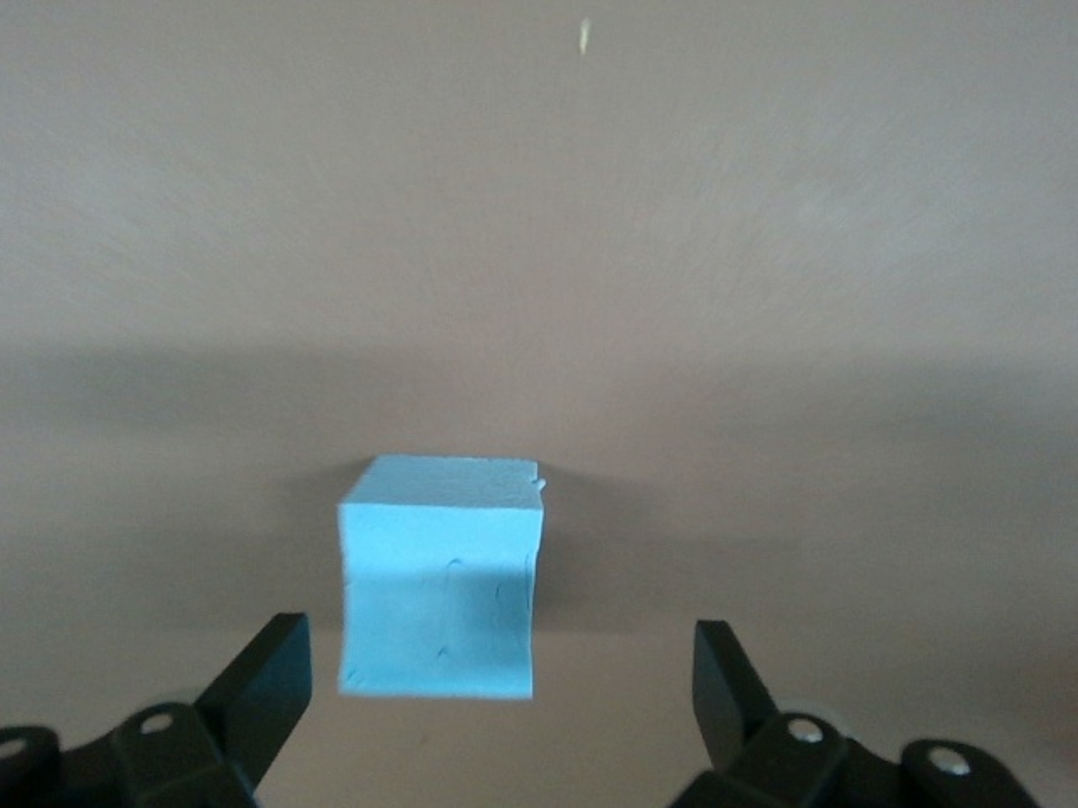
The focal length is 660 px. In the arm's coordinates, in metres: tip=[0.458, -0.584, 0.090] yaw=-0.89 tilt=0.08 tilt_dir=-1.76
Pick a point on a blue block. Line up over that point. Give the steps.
Blue block: pixel (442, 578)
Going straight down, the gripper lands at: (504, 603)
Offset right in the image ≈ -0.019 m
Offset up in the image ≈ 0.009 m
Image right, in the arm's axes = (cos(yaw), sin(yaw)) = (cos(-0.89), sin(-0.89)) = (0.629, -0.777)
Image up, in the arm's axes = (-sin(yaw), cos(yaw)) = (0.777, 0.629)
Move = offset right × image right + offset up × image up = -0.019 × (0.629, -0.777) + 0.009 × (0.777, 0.629) = (-0.005, 0.020) m
Target = tip + move = (0.458, -0.584) + (-0.005, 0.020) = (0.453, -0.564) m
Length of the move = √((-0.005)² + 0.020²) = 0.021 m
Already lined up (within 0.02 m)? 0.021 ≥ 0.02, so no
